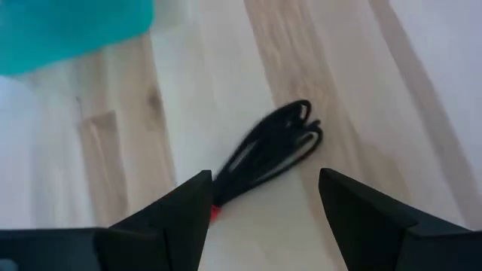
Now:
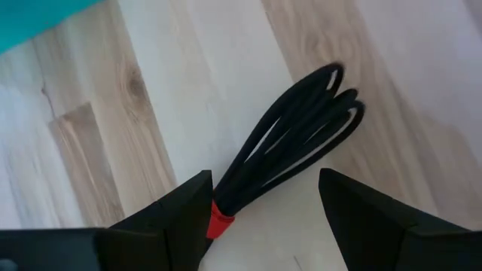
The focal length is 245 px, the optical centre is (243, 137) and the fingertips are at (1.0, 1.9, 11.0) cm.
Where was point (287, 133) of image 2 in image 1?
[267, 147]
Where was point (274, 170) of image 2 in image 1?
[254, 172]
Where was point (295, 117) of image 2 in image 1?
[273, 134]
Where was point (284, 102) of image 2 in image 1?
[266, 123]
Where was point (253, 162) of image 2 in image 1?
[240, 165]
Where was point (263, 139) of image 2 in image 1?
[248, 149]
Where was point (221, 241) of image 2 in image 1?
[212, 231]
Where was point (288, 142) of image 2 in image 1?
[268, 153]
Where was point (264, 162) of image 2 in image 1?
[249, 166]
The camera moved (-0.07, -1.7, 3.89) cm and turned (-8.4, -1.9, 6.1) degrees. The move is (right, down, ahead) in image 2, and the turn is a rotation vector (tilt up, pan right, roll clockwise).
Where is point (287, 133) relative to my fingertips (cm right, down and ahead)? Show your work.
Match in image 1: (267, 147)
Lens distortion: small
Corrected for the turn = (267, 147) rotated by (8.4, 1.9, -6.1) degrees = (274, 108)
Shift in y = 108 - 133 = -25 px
Pixels from centre = 108 - 137 = -29 px
Depth = (focal length × move down - pixels from centre × move ahead) / shift = (245 × (-1.7) - (-29) × 3.89) / (-25) = (-416.5 - (-112.81)) / (-25) = -303.69 / (-25) = 12.1 cm
Right of the camera = (x - centre x) × depth / focal length = (287 - 243) × 12.1 / 245 = 2.2 cm
Down from the camera = (y - centre y) × depth / focal length = (133 - 137) × 12.1 / 245 = -0.2 cm
From the fingertips = (right, down, depth) - fingertips = (2.2, -0.2, 12.1) - (1.0, 1.9, 11.0) = (1.2, -2.1, 1.1) cm
If I closed now, would that point be between the fingertips? no
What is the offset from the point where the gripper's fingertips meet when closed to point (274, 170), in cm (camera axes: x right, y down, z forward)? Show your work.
Match in image 1: (254, 172)
Lens distortion: small
Corrected for the turn = (254, 172) rotated by (8.4, 1.9, -6.1) degrees = (264, 134)
Shift in y = 134 - 170 = -36 px
Pixels from centre = 134 - 137 = -3 px
Depth = (focal length × move down - pixels from centre × move ahead) / shift = (245 × (-1.7) - (-3) × 3.89) / (-36) = (-416.5 - (-11.67)) / (-36) = -404.83 / (-36) = 11.2 cm
Right of the camera = (x - centre x) × depth / focal length = (274 - 243) × 11.2 / 245 = 1.4 cm
Down from the camera = (y - centre y) × depth / focal length = (170 - 137) × 11.2 / 245 = 1.5 cm
From the fingertips = (right, down, depth) - fingertips = (1.4, 1.5, 11.2) - (1.0, 1.9, 11.0) = (0.4, -0.4, 0.2) cm
If I closed now, would that point be between the fingertips? yes
